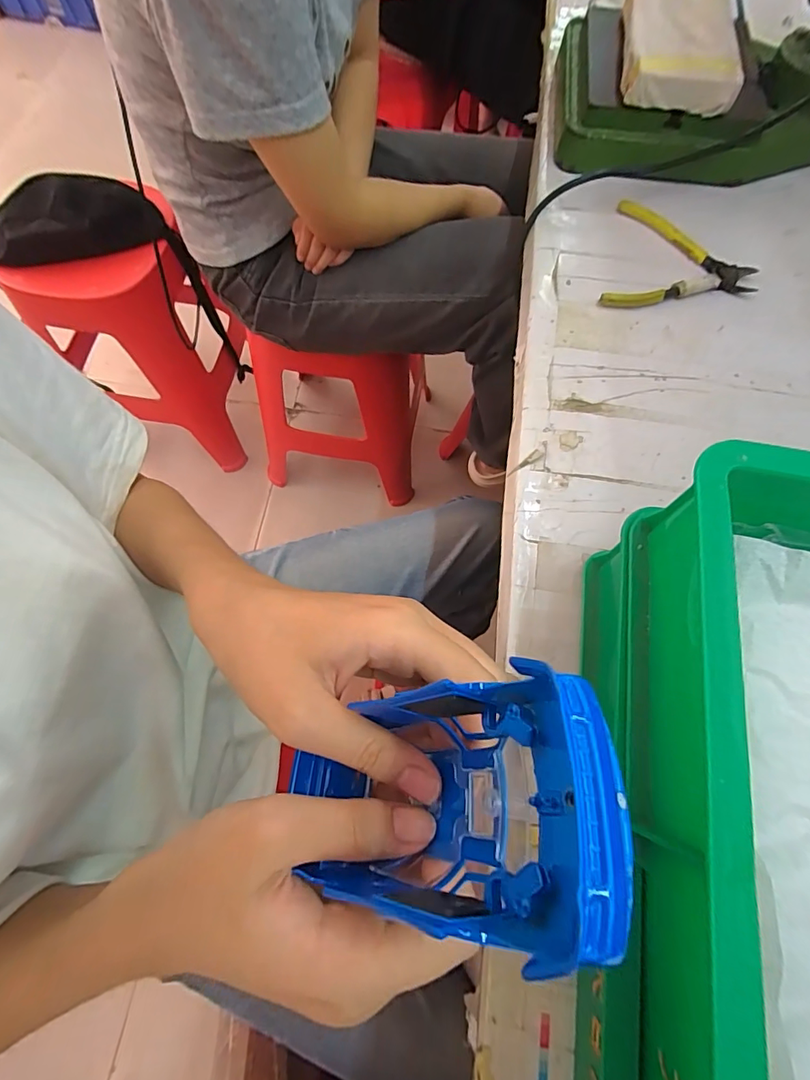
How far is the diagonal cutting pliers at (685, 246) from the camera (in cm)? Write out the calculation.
Edge pixels: (602, 293), (755, 292)
Actual size parallel to the image plane ≈ 14.8 cm
Size in the image = √((755 - 602)² + (293 - 292)²) = 153 px
Focal length ≈ 460 px
Distance from the camera = focal length × actual size / size in the image = 460 × 14.8 / 153 = 44.5 cm
